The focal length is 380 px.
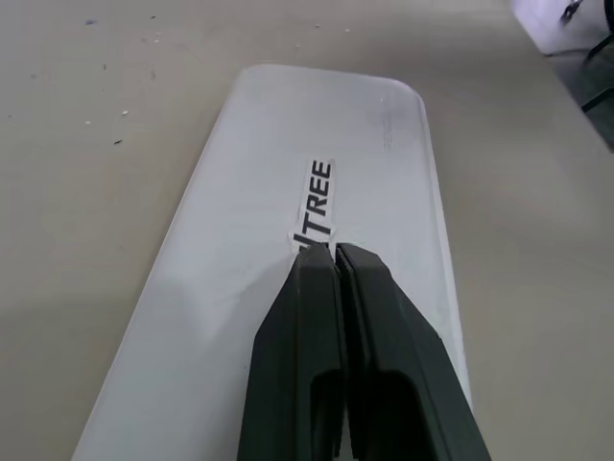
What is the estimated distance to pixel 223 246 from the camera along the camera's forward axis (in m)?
0.11

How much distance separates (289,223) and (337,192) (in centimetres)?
2.1

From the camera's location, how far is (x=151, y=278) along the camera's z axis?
0.11 meters

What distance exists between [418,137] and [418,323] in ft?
0.33

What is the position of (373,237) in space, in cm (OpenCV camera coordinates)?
(2.0, 0.2, 11.5)

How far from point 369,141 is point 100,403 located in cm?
11.8

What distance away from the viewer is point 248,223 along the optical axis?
0.12 m

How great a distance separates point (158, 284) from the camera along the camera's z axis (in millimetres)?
104

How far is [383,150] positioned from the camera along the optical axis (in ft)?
0.47

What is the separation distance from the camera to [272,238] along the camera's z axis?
11.3 cm

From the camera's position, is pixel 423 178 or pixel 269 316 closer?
pixel 269 316

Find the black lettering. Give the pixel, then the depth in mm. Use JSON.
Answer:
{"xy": [318, 196], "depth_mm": 124}

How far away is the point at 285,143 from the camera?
0.14 metres

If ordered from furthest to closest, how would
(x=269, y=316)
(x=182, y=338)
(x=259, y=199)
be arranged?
(x=259, y=199) → (x=182, y=338) → (x=269, y=316)

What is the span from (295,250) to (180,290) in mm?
34

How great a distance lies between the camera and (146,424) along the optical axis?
0.08 metres

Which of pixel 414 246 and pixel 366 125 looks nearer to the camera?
pixel 414 246

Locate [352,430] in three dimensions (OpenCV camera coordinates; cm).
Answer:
(0.8, 3.5, 6.6)
